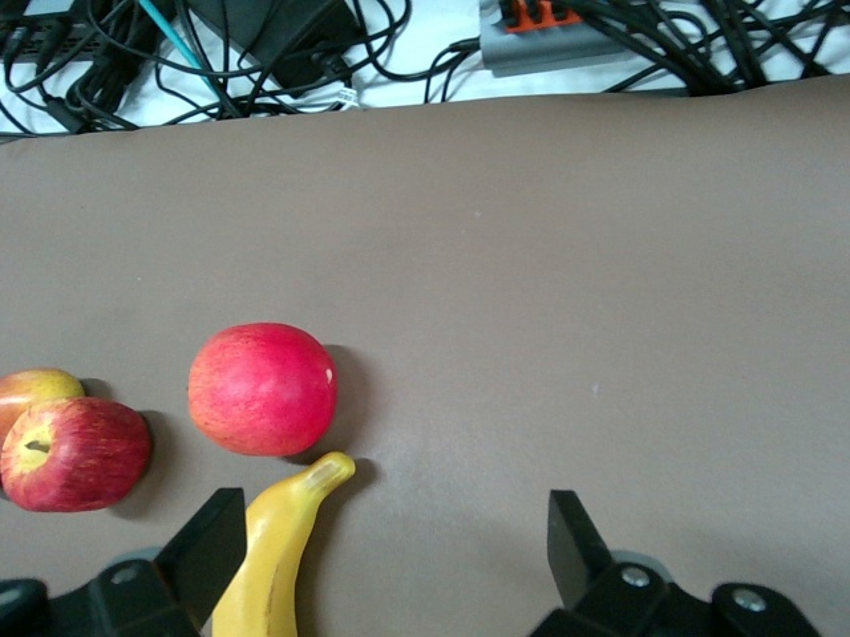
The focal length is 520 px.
Horizontal direction for moving the small red-yellow apple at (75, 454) to the plain red round fruit at (260, 377)? (left/right)
right
I need the slim yellow banana at the small red-yellow apple. Do I move it left or right in the picture?
left
Is the plain red round fruit at (260, 377) wider than a width of 3 cm? Yes or no?
Yes
With respect to the picture, does the slim yellow banana head down or up to reach the plain red round fruit at (260, 377)?
up
Assuming the slim yellow banana stays put, should the small red-yellow apple be carried down or up in the picture to reach it?
down
